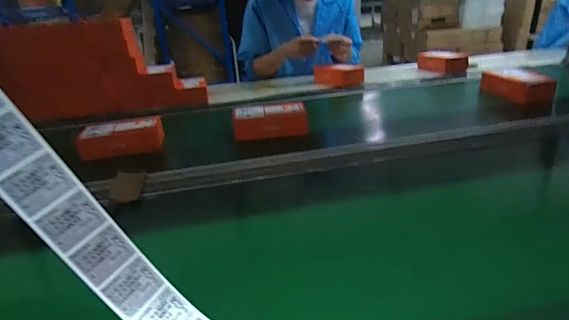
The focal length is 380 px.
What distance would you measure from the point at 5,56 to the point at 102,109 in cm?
30.4

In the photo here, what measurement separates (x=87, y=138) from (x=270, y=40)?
88.9 cm

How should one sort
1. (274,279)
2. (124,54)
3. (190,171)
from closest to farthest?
1. (274,279)
2. (190,171)
3. (124,54)

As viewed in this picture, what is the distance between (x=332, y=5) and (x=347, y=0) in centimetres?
7.1

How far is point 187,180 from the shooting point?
31.52 inches

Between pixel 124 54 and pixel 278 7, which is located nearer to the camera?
pixel 124 54

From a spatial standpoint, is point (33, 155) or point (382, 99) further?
point (382, 99)

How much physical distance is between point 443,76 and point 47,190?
4.379ft

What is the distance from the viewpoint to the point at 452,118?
1.473 meters

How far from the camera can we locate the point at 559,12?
1.726 metres

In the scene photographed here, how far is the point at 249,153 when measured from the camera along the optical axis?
100.6cm

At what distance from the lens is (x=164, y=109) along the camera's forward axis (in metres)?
1.325

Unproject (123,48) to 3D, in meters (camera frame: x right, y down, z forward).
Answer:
(-0.505, -0.349, 1.199)

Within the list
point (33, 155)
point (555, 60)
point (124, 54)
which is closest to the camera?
point (33, 155)

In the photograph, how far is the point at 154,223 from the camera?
2.490 ft

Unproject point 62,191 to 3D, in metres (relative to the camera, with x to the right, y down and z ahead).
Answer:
(-0.173, 0.024, 0.297)

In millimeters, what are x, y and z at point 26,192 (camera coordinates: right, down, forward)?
(-191, 24, 283)

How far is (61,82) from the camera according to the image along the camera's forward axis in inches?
48.83

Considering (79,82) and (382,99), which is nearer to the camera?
(79,82)

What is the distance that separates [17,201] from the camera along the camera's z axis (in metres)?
0.279

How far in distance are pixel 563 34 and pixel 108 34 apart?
6.173 feet

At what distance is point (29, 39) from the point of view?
3.821ft

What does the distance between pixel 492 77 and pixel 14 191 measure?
1.225 m
